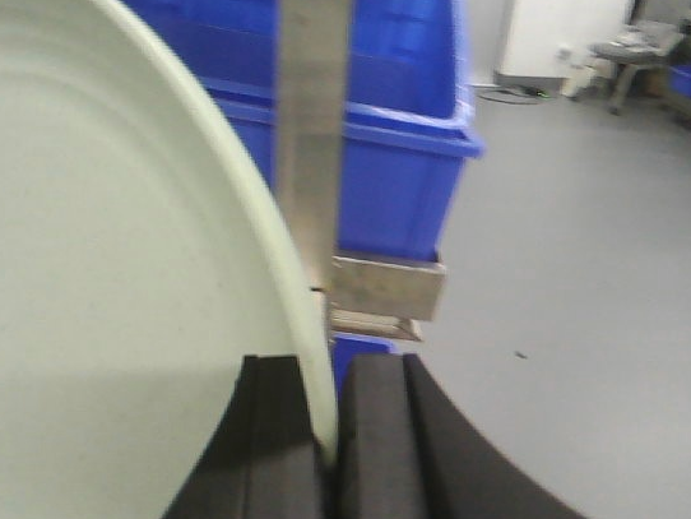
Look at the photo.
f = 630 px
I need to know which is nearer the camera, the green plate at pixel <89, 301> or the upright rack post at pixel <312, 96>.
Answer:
The green plate.
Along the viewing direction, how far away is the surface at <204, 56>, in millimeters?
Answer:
774 millimeters.
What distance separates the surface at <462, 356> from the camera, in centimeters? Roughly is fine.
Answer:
178 centimeters.
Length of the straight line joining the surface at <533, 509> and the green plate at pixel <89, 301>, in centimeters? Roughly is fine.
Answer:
11 centimeters.
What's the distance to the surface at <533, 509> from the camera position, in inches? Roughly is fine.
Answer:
3 inches.
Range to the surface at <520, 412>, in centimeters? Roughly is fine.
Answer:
158 centimeters.
